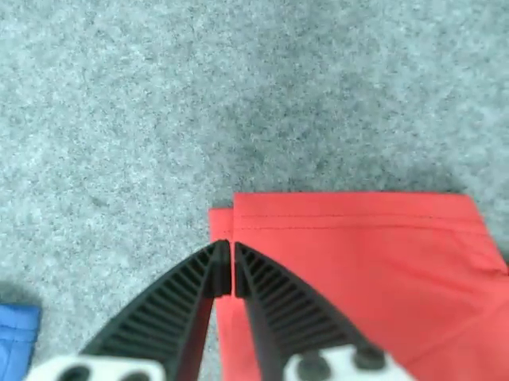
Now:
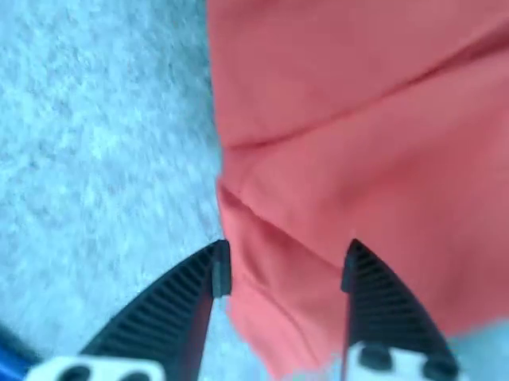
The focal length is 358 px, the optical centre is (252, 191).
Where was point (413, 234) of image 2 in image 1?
out of view
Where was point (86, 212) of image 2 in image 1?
out of view
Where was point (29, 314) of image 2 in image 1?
out of view
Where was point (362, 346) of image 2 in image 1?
on the gripper
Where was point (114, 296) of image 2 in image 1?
out of view
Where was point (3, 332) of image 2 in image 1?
out of view
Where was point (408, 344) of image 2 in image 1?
on the gripper
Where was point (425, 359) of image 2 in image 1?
on the gripper
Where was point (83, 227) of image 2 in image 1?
out of view
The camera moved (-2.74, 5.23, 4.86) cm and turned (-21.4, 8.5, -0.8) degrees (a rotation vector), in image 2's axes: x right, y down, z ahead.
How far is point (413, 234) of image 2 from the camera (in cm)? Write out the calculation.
In image 1: out of view, so can't triangulate
Estimated depth ≈ 16.3 cm
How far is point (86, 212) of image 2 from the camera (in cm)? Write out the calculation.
In image 1: out of view, so can't triangulate
Estimated depth ≈ 16.3 cm
